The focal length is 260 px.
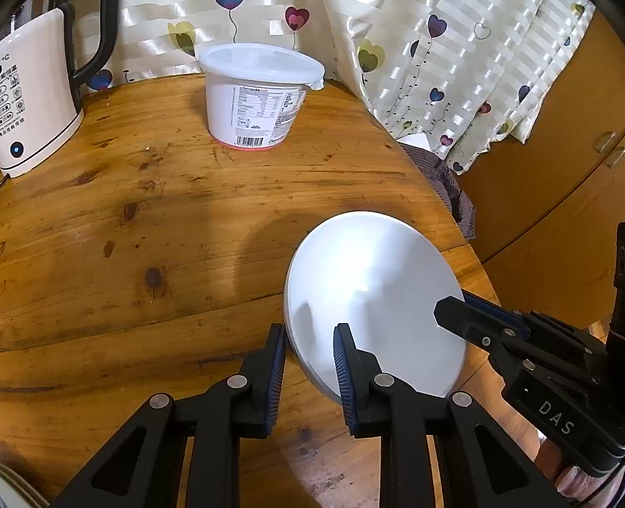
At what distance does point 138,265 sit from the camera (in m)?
0.15

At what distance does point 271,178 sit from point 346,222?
4.45 inches

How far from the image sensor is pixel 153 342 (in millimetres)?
130

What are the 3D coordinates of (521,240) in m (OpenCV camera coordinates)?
(0.707, -0.055, 0.658)

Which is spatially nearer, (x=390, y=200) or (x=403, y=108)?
(x=390, y=200)

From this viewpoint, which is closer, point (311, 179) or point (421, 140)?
point (311, 179)

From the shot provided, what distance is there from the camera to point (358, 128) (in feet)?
1.08

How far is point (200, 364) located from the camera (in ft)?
0.44

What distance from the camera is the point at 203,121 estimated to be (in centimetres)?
24.6

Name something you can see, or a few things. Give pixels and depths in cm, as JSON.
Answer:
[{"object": "wooden table", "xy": [140, 236], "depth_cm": 16.0}]

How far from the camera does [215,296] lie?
0.16 m

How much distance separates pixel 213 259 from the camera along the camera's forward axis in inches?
6.72

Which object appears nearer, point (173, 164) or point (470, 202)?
point (173, 164)

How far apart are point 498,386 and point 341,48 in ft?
1.63

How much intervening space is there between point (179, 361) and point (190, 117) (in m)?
0.26

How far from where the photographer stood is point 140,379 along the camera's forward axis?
116 millimetres

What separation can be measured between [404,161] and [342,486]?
0.36 m

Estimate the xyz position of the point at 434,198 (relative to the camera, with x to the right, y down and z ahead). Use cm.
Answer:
(15.4, -7.2, 29.7)
